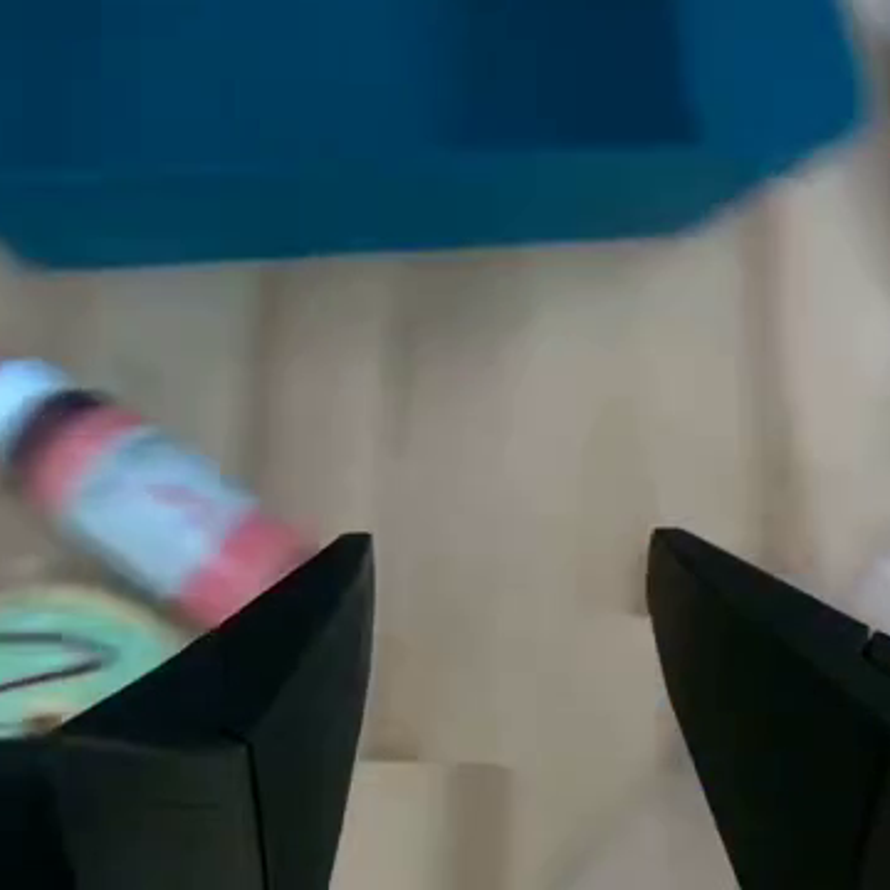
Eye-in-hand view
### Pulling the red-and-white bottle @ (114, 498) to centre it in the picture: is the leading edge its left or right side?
Right.

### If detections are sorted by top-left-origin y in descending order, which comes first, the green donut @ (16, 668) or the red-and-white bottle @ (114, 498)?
The green donut.

